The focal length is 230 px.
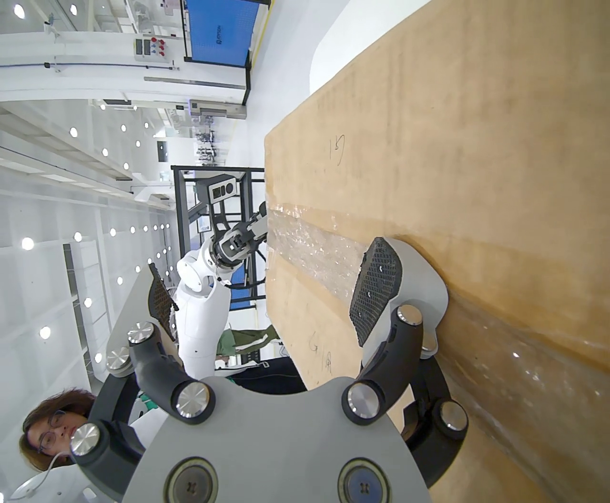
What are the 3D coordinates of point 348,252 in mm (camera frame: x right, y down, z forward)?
(38, 3, 143)

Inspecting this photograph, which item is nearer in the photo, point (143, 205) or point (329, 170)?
point (329, 170)

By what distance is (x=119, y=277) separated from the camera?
4.840 metres

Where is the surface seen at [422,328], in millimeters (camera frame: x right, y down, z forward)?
(43, 26, 70)

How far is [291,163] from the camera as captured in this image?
0.671 feet

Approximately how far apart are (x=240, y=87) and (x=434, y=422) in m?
4.647

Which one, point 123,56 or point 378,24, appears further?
point 123,56

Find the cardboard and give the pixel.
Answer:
[452, 118]

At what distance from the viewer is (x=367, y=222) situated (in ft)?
0.411

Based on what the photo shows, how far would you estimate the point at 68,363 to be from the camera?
3364 mm

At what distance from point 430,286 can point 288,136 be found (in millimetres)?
176

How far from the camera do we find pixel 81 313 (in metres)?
3.857

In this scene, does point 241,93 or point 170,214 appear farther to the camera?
point 170,214

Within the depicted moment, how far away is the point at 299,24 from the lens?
1.888 metres

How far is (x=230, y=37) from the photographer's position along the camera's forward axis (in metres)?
3.083

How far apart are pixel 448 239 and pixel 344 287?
75 mm

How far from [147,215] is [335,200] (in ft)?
20.963

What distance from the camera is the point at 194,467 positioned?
0.157 feet
